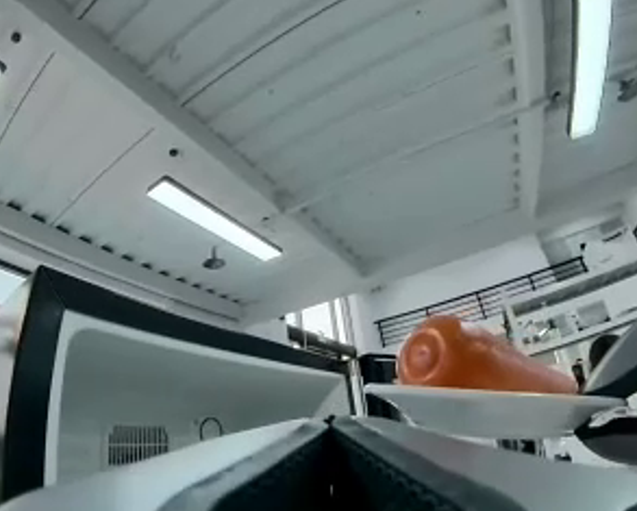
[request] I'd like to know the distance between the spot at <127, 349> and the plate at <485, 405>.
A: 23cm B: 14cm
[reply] A
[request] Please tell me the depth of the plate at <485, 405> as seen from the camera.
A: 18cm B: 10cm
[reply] B
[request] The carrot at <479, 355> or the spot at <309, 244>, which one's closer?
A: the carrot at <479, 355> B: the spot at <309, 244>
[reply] A
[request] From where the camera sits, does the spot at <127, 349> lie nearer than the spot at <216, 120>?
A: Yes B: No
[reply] A
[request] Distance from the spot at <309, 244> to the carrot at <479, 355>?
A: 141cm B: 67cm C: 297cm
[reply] C
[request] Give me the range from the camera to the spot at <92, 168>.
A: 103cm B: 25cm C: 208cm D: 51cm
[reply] C
